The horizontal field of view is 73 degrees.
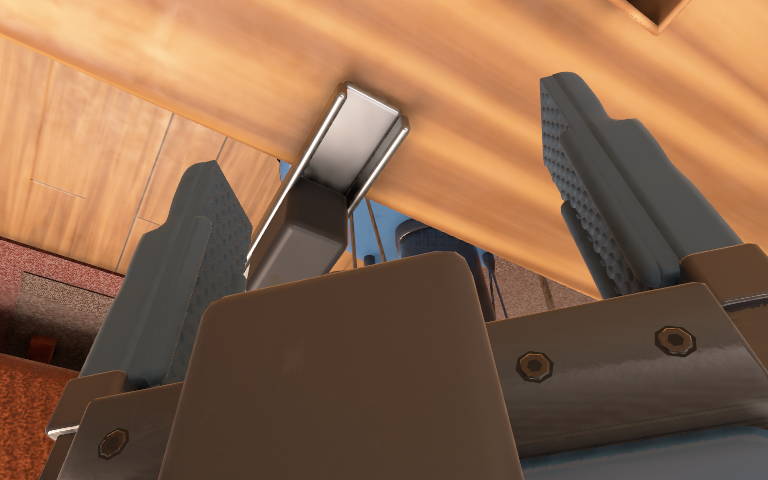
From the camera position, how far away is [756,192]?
0.466 m

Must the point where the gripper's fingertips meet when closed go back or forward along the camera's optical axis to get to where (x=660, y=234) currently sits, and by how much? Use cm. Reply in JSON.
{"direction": "back", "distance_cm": 6.5}

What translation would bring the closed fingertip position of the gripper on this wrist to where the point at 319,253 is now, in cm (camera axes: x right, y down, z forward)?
(-4.8, 3.5, 22.9)

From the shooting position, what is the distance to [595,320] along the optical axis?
7.0 cm

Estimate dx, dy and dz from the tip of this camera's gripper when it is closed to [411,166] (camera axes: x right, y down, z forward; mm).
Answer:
(23, -36, 271)

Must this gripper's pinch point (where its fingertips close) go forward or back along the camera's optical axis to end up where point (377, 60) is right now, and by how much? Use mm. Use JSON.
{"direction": "forward", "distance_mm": 209}

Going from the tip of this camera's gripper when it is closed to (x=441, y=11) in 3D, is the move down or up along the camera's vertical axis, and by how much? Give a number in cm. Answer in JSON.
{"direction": "up", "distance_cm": 12.9}

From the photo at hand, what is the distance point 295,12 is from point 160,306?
0.930 feet

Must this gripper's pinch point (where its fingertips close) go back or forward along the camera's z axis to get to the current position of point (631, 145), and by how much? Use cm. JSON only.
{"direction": "back", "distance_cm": 4.7}

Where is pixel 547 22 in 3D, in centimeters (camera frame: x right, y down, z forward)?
(11.2, -14.9, 35.4)

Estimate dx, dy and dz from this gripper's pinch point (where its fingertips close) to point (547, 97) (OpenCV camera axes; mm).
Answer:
(43, -13, -22)

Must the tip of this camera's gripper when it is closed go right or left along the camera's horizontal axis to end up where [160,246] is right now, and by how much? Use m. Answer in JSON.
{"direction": "left", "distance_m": 0.054}

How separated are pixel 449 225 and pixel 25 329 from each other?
5.739 feet

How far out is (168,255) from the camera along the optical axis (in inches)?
4.82

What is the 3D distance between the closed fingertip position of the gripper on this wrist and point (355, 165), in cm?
25.9

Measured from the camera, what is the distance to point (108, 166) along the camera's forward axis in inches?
51.69

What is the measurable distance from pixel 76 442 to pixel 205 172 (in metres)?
0.087

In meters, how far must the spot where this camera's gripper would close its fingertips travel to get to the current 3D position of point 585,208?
0.061

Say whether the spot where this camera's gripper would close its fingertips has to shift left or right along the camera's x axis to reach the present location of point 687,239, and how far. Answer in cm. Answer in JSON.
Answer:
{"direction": "right", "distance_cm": 5.2}

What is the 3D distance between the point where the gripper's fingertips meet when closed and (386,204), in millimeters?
304
